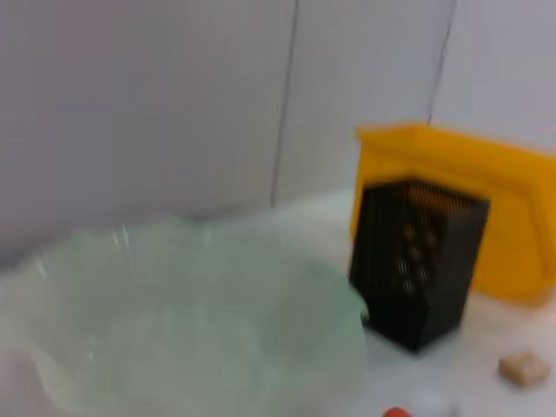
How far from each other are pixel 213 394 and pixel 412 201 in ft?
0.618

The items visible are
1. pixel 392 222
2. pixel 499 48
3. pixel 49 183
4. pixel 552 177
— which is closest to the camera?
pixel 392 222

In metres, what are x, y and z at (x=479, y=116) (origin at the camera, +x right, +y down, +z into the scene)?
(0.348, -0.159, 0.900)

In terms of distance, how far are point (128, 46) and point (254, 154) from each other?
20.9 cm

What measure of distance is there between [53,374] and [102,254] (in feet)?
0.331

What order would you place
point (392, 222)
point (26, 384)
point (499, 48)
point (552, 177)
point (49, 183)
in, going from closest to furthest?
point (26, 384)
point (392, 222)
point (49, 183)
point (552, 177)
point (499, 48)

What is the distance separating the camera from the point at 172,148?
53.9cm

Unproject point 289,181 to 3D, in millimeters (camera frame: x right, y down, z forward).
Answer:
(23, -39, 696)

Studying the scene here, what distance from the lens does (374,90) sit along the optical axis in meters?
0.783

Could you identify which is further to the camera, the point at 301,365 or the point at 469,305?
the point at 469,305

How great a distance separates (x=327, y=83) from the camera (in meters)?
0.685

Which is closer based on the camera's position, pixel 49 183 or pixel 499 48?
pixel 49 183

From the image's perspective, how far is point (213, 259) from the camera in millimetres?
414

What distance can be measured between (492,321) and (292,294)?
179mm

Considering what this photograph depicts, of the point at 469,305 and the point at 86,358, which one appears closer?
the point at 86,358

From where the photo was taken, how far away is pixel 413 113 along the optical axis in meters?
0.904

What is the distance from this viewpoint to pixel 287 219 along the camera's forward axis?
599 mm

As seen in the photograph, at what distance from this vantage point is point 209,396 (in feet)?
1.104

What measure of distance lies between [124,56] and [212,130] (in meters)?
0.132

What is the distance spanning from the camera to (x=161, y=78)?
50.1cm

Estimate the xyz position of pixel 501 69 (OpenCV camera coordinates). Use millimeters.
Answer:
(370, -229, 862)

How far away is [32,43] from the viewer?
41.0 centimetres

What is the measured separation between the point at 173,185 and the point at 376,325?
0.261 m
